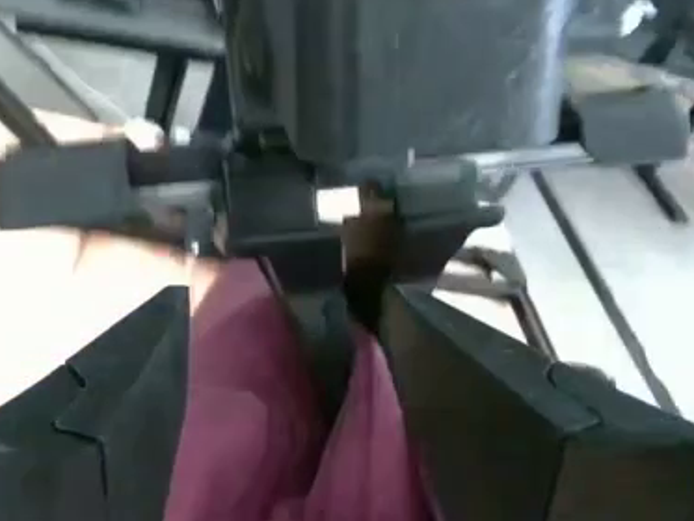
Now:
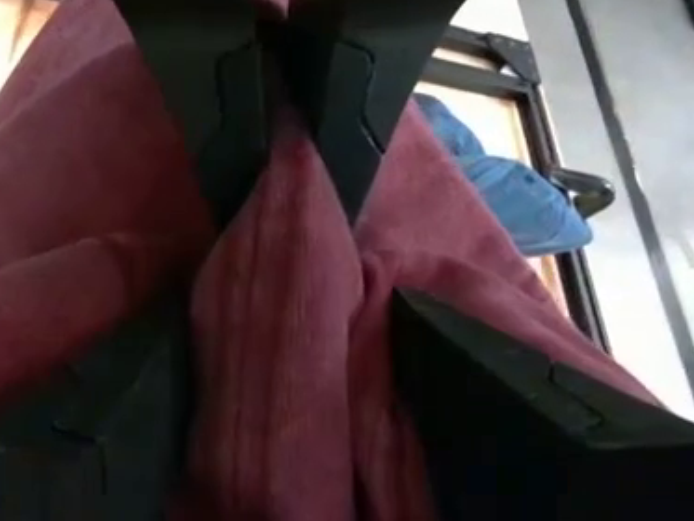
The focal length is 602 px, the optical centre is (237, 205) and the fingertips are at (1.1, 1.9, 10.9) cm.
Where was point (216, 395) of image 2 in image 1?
[328, 477]
